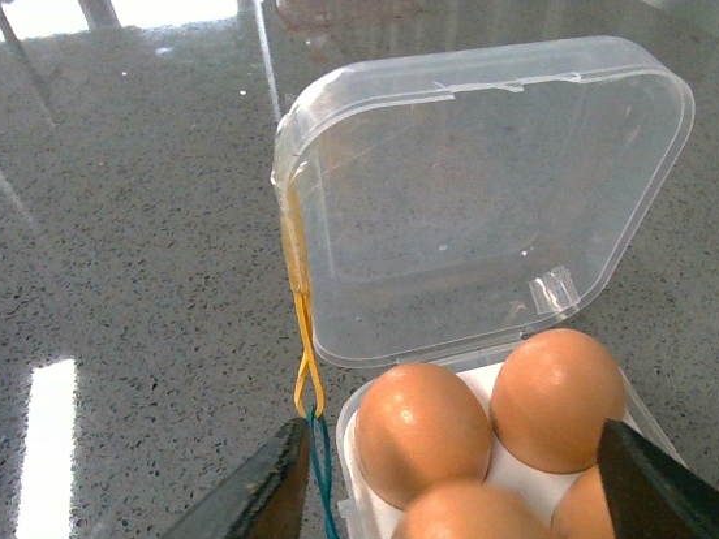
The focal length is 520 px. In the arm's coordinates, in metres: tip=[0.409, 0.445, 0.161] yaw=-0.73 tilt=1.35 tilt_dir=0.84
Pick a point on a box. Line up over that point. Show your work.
Box: at (469, 192)
Going straight down, the gripper lands at: (436, 517)
Error right in the picture ≈ 0.010 m
Error up in the picture ≈ 0.073 m
Picture right, in the arm's axes = (cos(yaw), sin(yaw)) = (cos(-0.73), sin(-0.73)) = (0.745, -0.667)
Picture up, in the arm's axes = (-sin(yaw), cos(yaw)) = (0.667, 0.745)
Move = error right · picture right + error up · picture up = 0.010 · (0.745, -0.667) + 0.073 · (0.667, 0.745) = (0.056, 0.048) m
New position = tip + move = (0.409, 0.445) + (0.056, 0.048) = (0.465, 0.493) m
Distance to move = √(0.056² + 0.048²) = 0.074 m
Lined up to begin with (within 0.02 m)? 0.074 ≥ 0.02, so no
